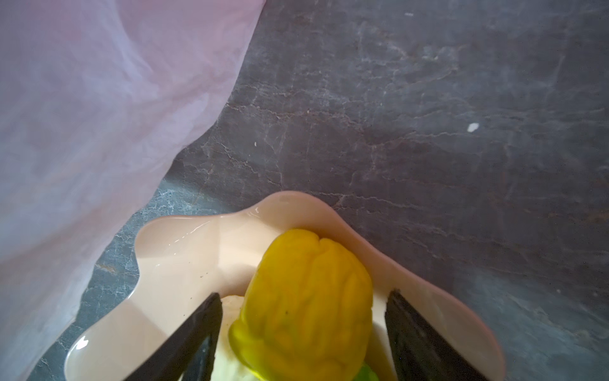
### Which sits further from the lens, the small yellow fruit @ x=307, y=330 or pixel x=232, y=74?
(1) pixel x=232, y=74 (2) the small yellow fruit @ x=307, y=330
1

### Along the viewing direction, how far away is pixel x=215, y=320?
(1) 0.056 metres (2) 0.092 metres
2

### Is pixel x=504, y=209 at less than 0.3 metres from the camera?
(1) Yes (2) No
1

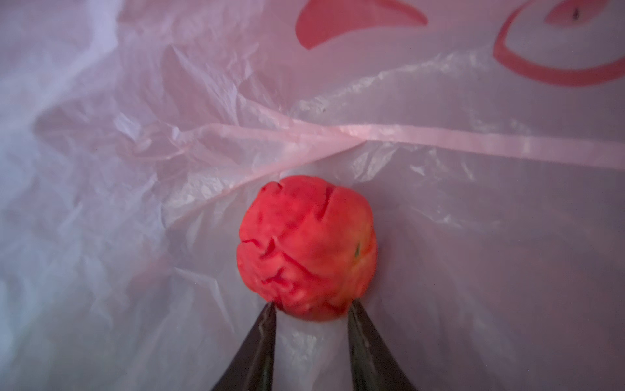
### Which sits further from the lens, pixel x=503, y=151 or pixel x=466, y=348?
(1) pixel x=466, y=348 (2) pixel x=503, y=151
2

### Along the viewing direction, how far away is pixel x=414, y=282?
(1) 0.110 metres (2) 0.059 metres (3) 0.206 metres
1

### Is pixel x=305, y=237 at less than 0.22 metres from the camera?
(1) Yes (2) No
1

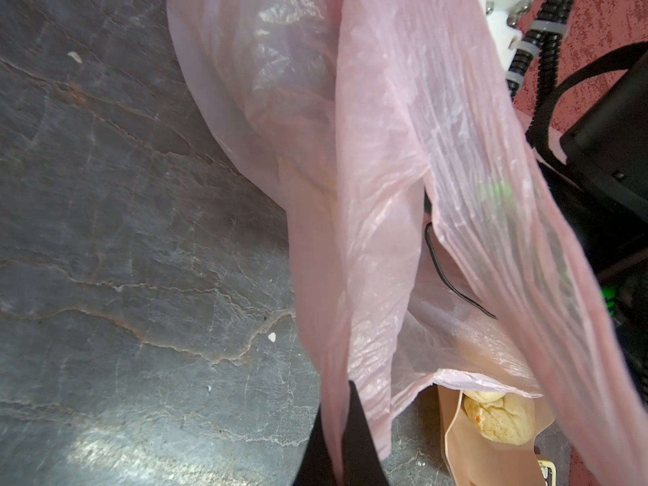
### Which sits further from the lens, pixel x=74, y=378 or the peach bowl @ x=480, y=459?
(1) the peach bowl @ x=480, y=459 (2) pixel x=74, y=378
1

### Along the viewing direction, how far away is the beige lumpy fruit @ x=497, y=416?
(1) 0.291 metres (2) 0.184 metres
1

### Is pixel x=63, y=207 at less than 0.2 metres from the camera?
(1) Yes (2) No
1

